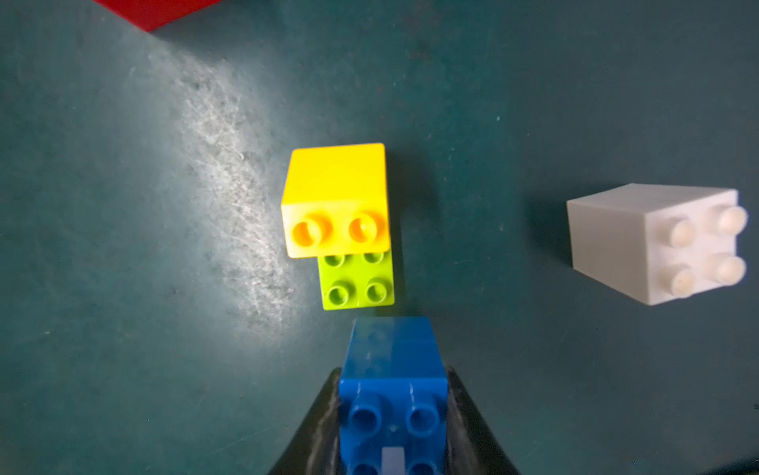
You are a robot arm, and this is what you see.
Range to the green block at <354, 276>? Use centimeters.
10.9 centimeters.
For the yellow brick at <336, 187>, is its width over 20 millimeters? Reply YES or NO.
YES.
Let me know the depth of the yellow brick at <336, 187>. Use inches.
3.3 inches.
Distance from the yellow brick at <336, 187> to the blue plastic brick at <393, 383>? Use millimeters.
58 millimeters.
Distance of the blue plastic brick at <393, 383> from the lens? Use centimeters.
7.7 centimeters.
